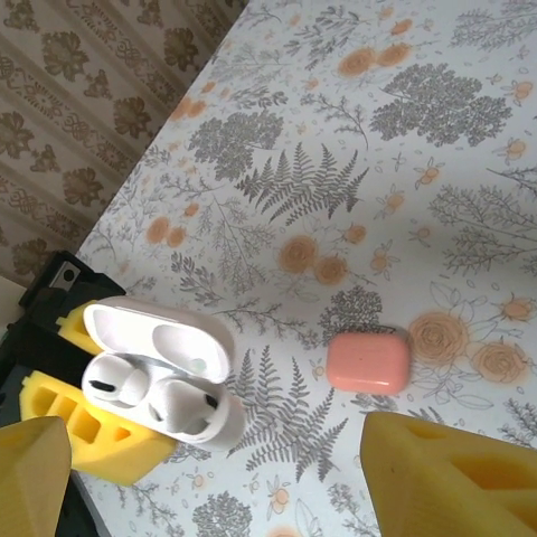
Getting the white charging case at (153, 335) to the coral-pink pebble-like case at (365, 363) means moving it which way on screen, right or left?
Right.
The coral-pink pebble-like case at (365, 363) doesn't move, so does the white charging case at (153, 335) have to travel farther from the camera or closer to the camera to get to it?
Farther.
